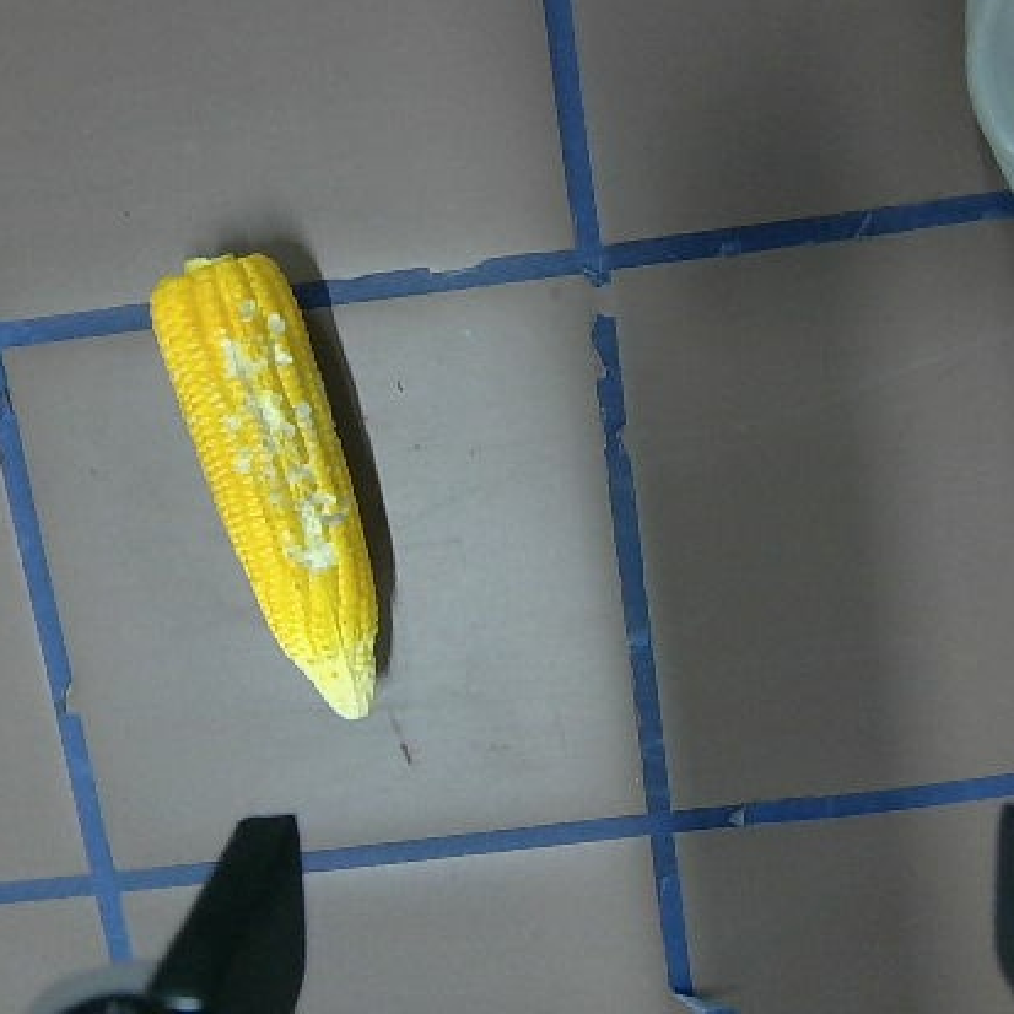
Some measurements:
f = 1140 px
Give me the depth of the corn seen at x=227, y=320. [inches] Depth: 15.5 inches.
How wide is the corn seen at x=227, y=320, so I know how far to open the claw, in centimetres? 4.7 centimetres or so.
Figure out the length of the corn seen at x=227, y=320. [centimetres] My estimate is 18.1 centimetres.
